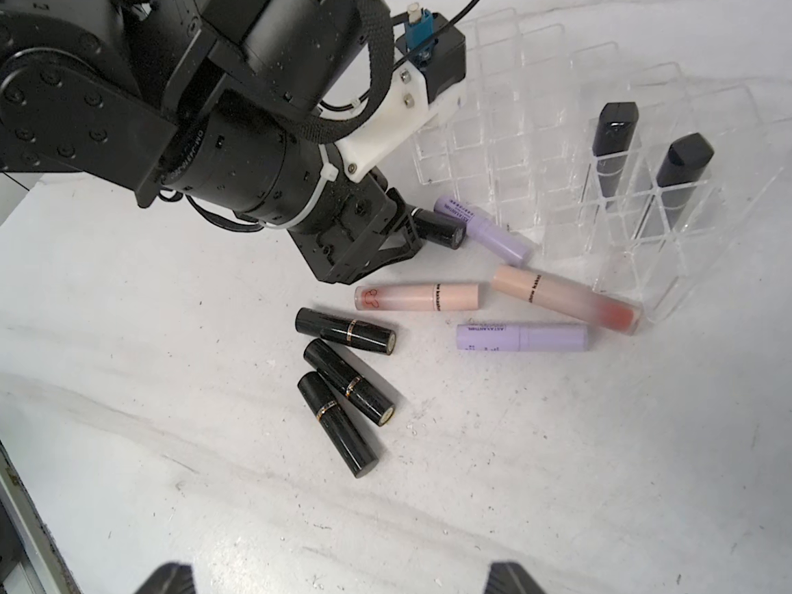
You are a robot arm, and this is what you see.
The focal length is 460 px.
**Poking the lilac tube @ [491, 235] so it drifts toward the black tube @ [322, 403]: right or left side, as the camera sees it?**
right

**Suppose I flip the picture like a mirror. Where does the black tube @ [322, 403] land relative to the lilac tube @ [491, 235]: right or left?**
right

